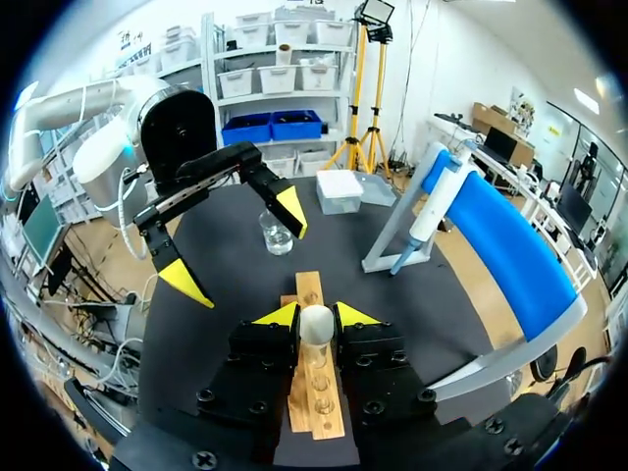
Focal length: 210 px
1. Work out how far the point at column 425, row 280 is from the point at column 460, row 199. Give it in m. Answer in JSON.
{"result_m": 0.238}
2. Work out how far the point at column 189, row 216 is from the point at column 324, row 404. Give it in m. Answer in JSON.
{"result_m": 0.586}
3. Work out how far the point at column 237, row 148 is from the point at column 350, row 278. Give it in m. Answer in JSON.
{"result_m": 0.320}
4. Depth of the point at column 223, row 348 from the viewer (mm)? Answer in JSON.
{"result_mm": 285}
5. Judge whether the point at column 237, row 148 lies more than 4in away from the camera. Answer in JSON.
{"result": true}
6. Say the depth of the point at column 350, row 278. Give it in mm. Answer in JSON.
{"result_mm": 404}
